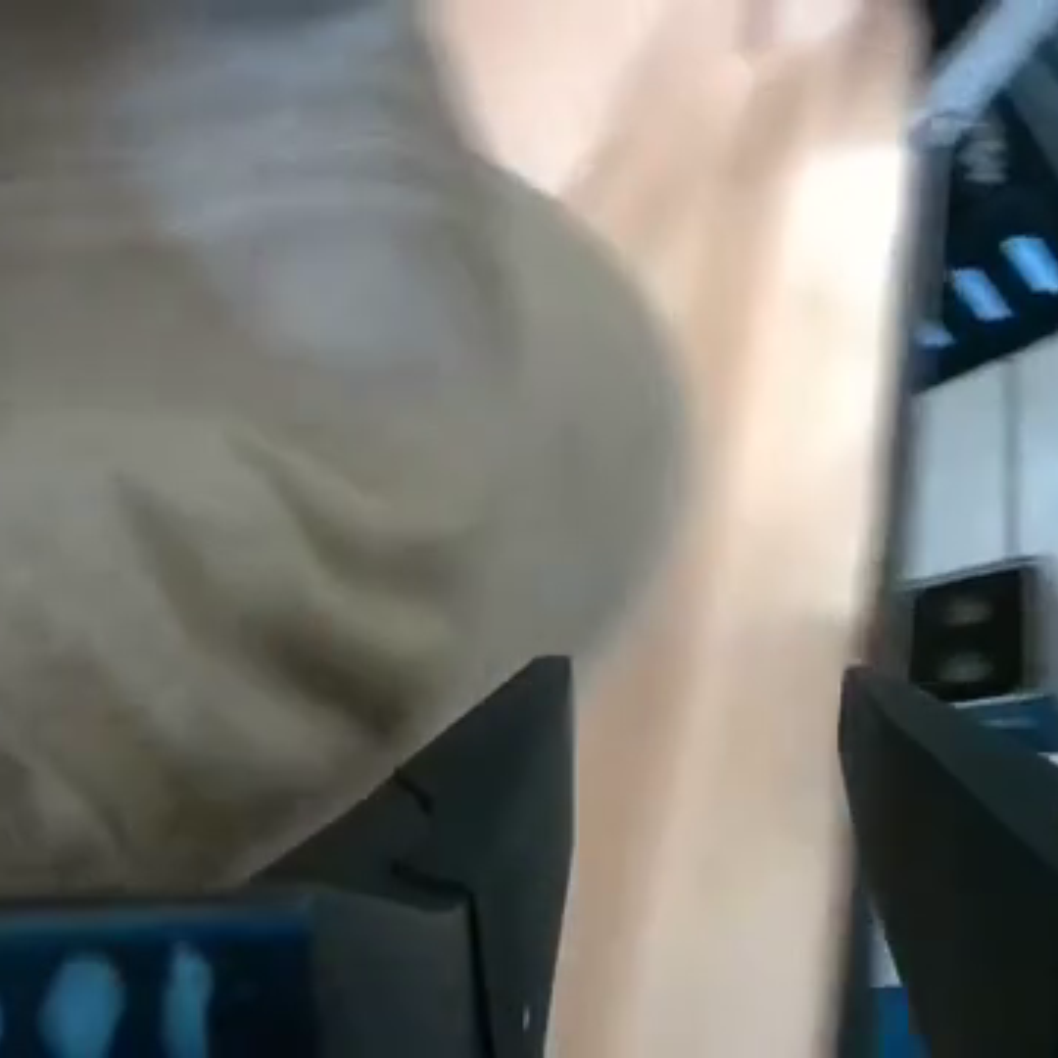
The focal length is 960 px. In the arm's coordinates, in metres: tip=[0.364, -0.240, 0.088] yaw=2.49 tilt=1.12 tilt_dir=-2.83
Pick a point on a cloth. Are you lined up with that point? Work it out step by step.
Cloth: pixel (186, 421)
Going straight down, the gripper lands at: (322, 805)
Gap right in the image ~ -0.037 m
Gap up in the image ~ 0.056 m
Image right, in the arm's axes = (cos(yaw), sin(yaw)) = (cos(2.49), sin(2.49)) = (-0.795, 0.606)
Image up, in the arm's axes = (-sin(yaw), cos(yaw)) = (-0.606, -0.795)
Move = gap right * image right + gap up * image up = -0.037 * (-0.795, 0.606) + 0.056 * (-0.606, -0.795) = (-0.005, -0.067) m
New position = tip + move = (0.364, -0.240) + (-0.005, -0.067) = (0.359, -0.307) m
Distance to move = sqrt((-0.005)**2 + (-0.067)**2) = 0.067 m
Lined up (within 0.02 m)? 0.067 >= 0.02, so no
